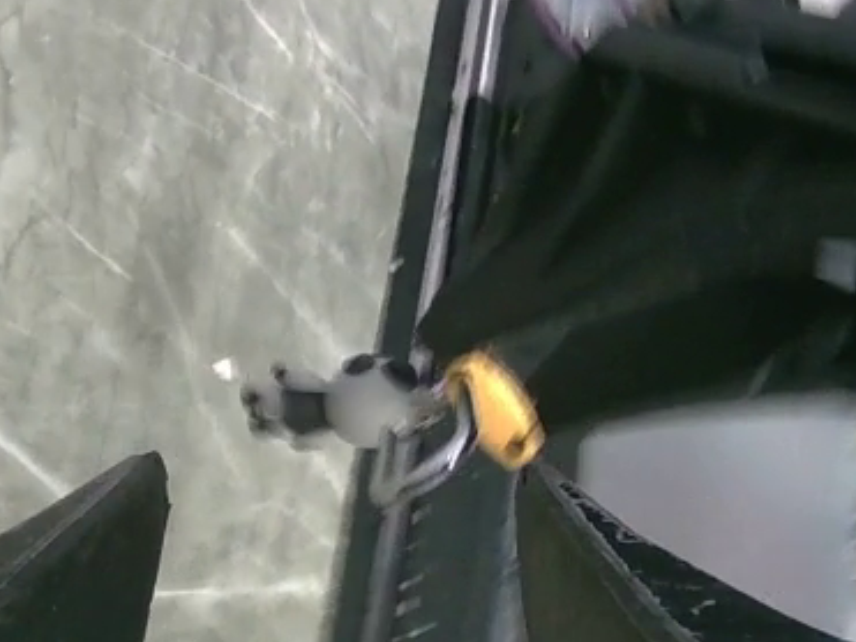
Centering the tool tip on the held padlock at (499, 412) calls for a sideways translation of 3.5 cm to the right.
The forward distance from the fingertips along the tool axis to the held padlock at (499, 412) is 4.8 cm.
